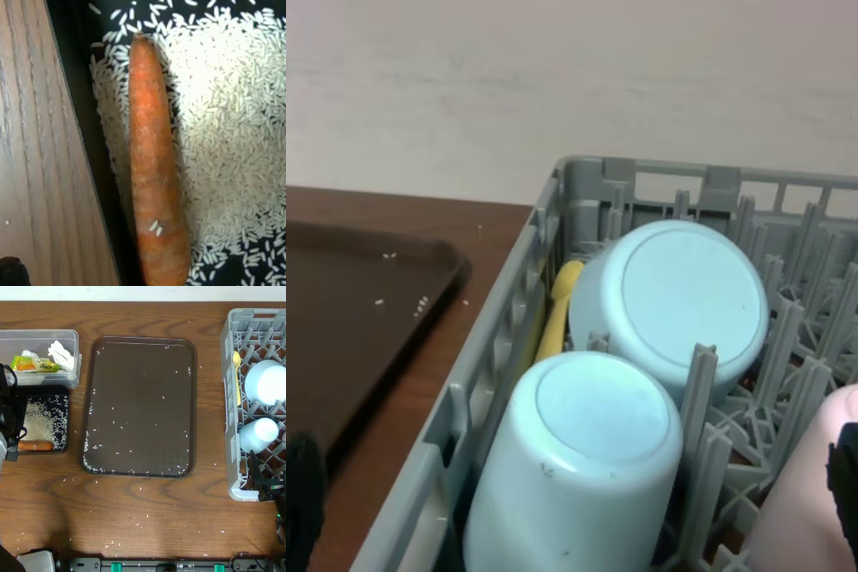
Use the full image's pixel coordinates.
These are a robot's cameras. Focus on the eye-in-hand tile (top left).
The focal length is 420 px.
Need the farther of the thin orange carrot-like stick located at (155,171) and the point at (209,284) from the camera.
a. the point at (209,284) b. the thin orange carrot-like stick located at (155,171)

a. the point at (209,284)

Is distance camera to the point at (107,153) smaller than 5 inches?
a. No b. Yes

a. No

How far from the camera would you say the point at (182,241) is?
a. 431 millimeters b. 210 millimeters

b. 210 millimeters

